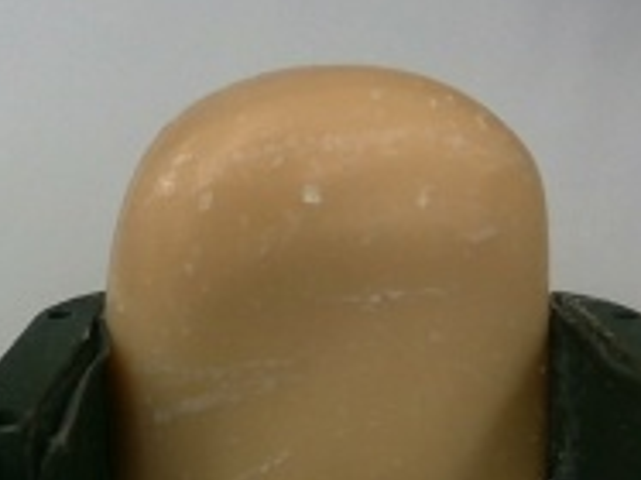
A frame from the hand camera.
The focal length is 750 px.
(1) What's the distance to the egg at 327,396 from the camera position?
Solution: The egg at 327,396 sits about 8.1 cm away.
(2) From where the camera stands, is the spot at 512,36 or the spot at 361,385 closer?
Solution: The spot at 361,385 is closest.
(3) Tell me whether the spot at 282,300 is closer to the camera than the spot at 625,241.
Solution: Yes.
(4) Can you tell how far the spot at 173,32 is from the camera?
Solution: Looks like 29.4 cm.
